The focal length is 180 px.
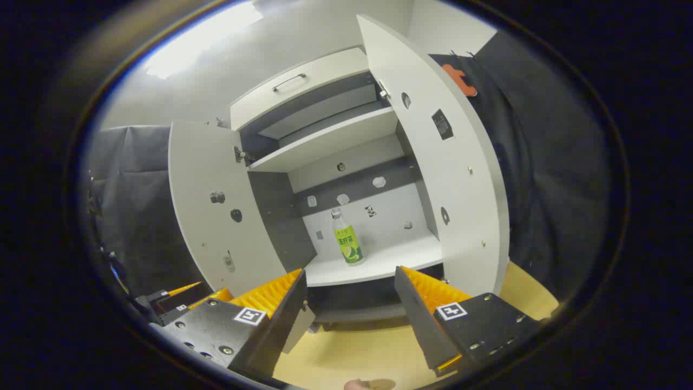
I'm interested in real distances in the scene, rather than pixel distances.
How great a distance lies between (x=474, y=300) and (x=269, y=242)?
1.680 feet

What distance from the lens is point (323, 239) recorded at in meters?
0.74

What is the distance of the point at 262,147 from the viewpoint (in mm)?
580

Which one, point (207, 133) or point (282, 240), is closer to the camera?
point (207, 133)

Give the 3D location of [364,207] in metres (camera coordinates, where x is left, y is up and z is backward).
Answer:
(-0.068, -0.039, -0.687)

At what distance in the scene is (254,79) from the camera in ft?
3.10

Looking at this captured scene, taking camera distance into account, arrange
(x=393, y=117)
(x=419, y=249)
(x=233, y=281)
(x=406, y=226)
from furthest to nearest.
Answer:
(x=406, y=226)
(x=419, y=249)
(x=393, y=117)
(x=233, y=281)

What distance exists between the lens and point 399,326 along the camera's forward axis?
44.9 centimetres

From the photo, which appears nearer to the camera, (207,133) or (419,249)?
(207,133)

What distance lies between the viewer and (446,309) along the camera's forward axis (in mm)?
63

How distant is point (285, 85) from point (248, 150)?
0.892 ft

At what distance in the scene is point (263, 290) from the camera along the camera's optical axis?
0.322 feet

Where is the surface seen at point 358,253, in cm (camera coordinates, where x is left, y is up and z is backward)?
(-3.7, -20.3, -54.9)

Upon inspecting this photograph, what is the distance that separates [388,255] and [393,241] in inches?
5.14

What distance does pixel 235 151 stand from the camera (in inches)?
16.79

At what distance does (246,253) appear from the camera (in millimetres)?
360

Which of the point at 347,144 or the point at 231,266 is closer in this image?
the point at 231,266

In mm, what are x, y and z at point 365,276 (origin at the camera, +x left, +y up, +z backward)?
(-52, -251, -450)

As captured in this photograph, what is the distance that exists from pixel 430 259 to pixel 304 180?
1.900ft

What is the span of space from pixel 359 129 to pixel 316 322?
76.5cm

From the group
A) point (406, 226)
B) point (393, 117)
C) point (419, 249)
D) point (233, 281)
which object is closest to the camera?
point (233, 281)

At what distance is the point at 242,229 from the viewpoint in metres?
0.38

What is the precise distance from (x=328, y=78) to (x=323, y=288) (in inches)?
34.04
